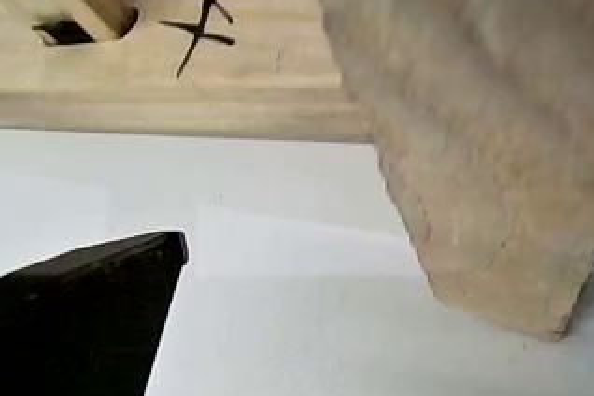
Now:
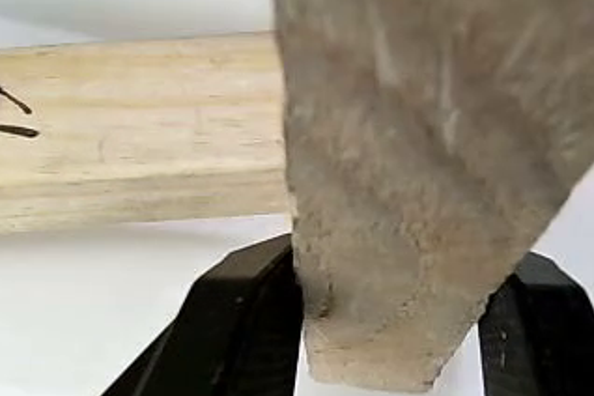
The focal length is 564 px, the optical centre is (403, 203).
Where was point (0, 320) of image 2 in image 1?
[331, 190]
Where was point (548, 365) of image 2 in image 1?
on the gripper
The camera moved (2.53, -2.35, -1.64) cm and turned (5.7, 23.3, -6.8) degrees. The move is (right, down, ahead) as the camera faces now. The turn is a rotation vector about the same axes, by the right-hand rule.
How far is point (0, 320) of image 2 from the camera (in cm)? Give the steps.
Match in image 1: (331, 190)
Lens distortion: small
Corrected for the turn = (331, 190) rotated by (-5.7, -23.3, 6.8) degrees = (69, 224)
Parallax in y = 224 - 320 = -96 px
Pixels from centre = 224 - 203 = 21 px
Depth = (focal length · move down - pixels from centre · move ahead) / parallax = (564 · (-2.35) - 21 · (-1.64)) / (-96) = (-1325.4 - (-34.44)) / (-96) = -1290.96 / (-96) = 13.4 cm
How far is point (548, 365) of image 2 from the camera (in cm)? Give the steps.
Match in image 1: it moves with the camera, so can't triangulate
Estimated depth ≈ 6.3 cm
